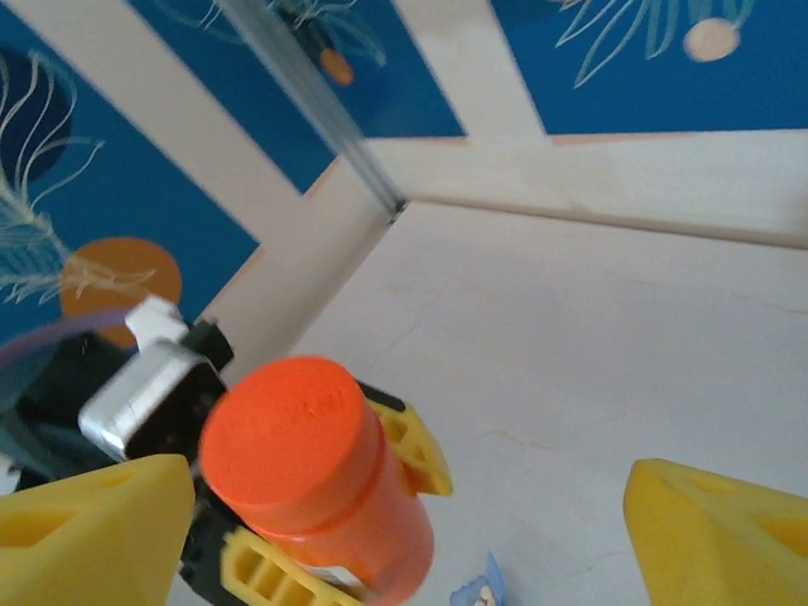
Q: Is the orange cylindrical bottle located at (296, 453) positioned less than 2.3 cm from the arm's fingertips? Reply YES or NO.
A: NO
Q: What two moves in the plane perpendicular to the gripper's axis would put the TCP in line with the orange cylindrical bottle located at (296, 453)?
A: left 3.1 cm / down 2.6 cm
